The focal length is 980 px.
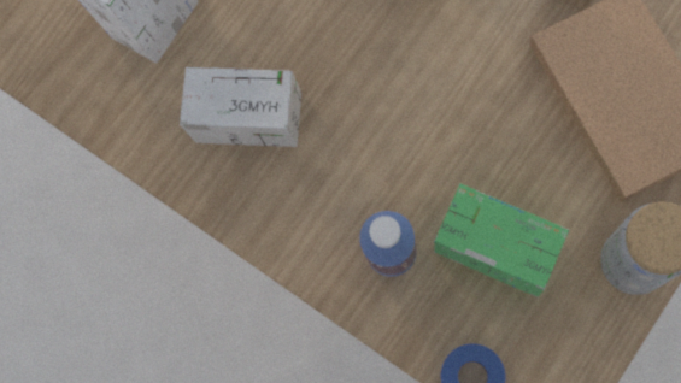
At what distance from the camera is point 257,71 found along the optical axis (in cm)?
106.9

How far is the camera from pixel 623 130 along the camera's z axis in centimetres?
106.0

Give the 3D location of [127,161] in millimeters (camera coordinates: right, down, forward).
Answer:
(-245, -34, 1140)

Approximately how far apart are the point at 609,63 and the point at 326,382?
99.5 cm

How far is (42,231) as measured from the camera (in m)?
2.00

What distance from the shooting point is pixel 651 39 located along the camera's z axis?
3.544 feet

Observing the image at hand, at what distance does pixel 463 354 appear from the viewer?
1033 millimetres

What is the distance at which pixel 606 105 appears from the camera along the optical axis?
106.9 centimetres

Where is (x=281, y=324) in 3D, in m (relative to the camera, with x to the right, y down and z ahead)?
(-0.113, 0.257, 1.904)

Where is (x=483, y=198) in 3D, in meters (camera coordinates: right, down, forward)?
(0.149, 0.007, 1.013)

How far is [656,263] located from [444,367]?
0.840 ft

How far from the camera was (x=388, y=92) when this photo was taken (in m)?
1.13

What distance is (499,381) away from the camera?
1023mm

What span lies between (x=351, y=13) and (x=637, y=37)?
0.33 meters

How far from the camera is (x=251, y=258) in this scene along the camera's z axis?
110.0 centimetres
